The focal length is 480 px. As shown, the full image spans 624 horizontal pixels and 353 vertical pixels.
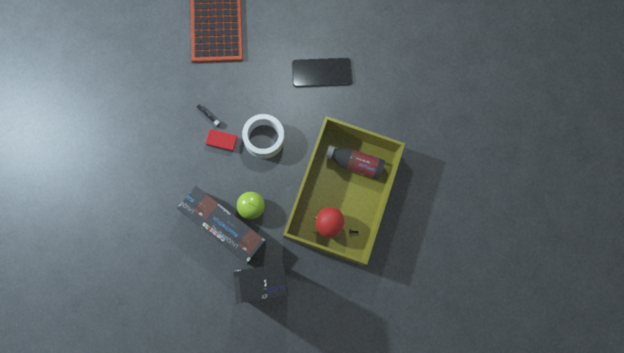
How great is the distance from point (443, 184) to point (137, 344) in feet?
2.685

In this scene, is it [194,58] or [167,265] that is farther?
[194,58]

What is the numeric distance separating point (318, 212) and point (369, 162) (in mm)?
172

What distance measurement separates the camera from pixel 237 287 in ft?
3.180

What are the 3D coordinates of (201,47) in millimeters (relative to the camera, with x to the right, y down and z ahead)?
(-282, -331, 1234)

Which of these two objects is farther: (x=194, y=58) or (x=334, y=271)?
(x=194, y=58)

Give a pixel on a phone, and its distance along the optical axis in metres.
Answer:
[321,72], 1.243 metres

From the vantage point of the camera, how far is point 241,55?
4.051ft

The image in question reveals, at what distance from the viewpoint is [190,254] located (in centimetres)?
114.0

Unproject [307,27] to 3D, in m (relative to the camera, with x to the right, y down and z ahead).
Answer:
(-0.011, -0.395, 1.276)

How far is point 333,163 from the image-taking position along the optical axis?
1.200 m

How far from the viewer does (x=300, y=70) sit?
124.1 centimetres

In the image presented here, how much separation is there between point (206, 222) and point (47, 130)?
0.473 m

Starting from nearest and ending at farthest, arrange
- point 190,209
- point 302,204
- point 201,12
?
1. point 190,209
2. point 302,204
3. point 201,12

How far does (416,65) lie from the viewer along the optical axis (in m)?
1.269

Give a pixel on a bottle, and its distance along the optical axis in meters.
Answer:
[357,162], 1.151 meters

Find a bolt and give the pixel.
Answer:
[209, 115]

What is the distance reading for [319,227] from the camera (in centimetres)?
111.1

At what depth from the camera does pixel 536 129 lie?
1250 millimetres

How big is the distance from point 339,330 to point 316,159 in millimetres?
411
